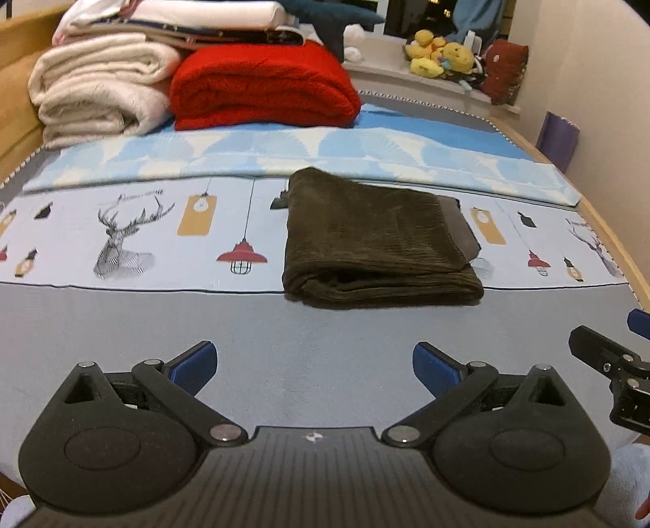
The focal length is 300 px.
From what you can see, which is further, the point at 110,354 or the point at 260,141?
the point at 260,141

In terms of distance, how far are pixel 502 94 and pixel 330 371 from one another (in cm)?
159.9

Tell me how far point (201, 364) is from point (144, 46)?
996mm

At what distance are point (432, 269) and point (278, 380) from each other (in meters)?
0.26

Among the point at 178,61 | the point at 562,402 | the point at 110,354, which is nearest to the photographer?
the point at 562,402

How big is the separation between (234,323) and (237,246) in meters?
0.15

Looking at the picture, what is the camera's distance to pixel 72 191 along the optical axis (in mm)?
570

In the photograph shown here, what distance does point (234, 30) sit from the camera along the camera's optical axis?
67.1cm

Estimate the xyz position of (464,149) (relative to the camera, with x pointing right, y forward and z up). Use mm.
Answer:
(515, 913, 429)

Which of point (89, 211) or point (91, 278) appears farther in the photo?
point (89, 211)

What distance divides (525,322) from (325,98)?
75.8 centimetres

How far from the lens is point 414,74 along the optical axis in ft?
3.85

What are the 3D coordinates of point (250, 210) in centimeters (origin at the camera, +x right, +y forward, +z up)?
(-13.0, 56.3, 11.8)

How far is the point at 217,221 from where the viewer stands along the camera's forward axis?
0.53 m

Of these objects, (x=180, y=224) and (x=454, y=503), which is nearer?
(x=454, y=503)

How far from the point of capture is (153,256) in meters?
0.46

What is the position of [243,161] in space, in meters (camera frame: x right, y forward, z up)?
(-0.177, 0.676, 0.263)

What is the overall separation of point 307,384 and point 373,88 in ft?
4.45

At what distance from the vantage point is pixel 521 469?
0.04 meters

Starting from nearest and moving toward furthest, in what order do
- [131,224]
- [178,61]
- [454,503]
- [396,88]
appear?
[454,503] < [131,224] < [178,61] < [396,88]

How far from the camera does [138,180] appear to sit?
0.61 metres

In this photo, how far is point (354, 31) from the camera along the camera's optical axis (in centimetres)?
106.1

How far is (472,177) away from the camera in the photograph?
760 millimetres
